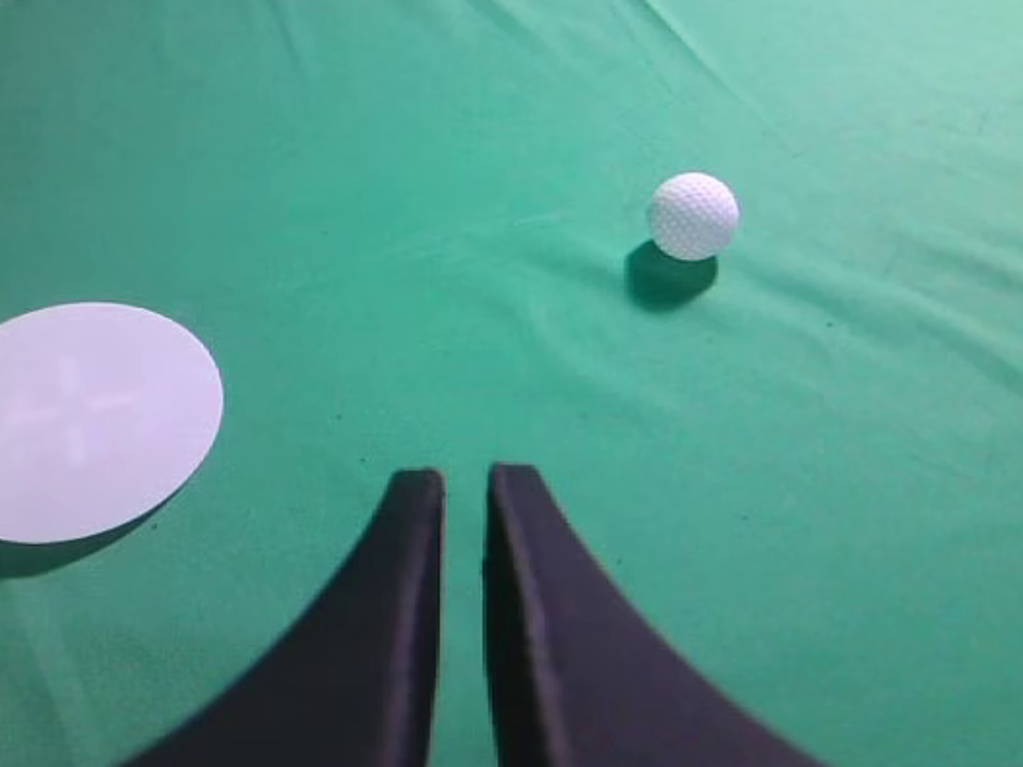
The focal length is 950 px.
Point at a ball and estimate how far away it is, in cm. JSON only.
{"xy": [694, 210], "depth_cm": 42.0}
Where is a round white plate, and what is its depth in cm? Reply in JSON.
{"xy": [74, 413], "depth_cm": 39.3}
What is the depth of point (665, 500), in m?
0.359
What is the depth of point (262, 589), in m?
0.343
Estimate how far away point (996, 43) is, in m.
0.555
